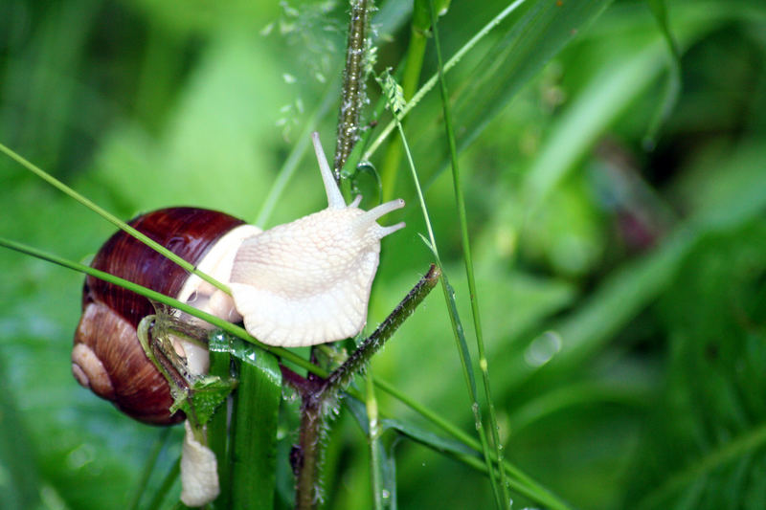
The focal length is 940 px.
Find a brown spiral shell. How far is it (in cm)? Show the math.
Position in the image: (125, 309)
Opposite edges: (106, 397), (173, 208)
Span in the image = √((173 - 106)² + (397 - 208)²) = 201 px
True span ≈ 3.6 cm
Distance from the camera = focal length × true span / span in the image = 940 × 3.6 / 201 = 16.8 cm
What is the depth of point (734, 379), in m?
0.22
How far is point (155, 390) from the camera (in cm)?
16.6
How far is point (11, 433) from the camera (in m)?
0.17
